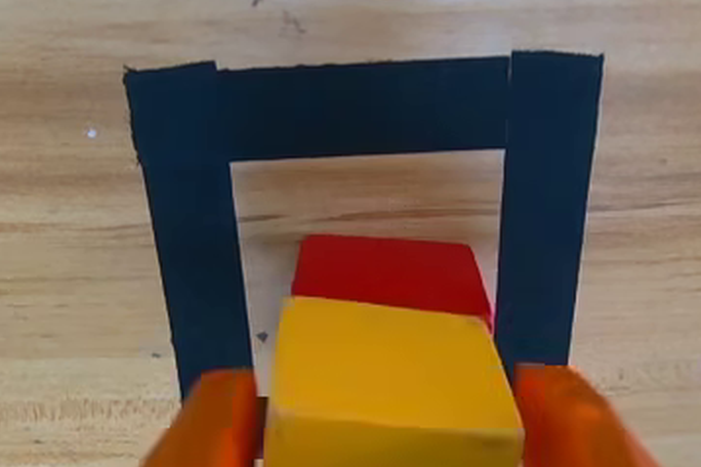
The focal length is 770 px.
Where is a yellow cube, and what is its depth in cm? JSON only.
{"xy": [393, 426], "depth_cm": 11.0}
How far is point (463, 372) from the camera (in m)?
0.122
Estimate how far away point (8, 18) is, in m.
0.158
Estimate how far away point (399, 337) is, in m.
0.129
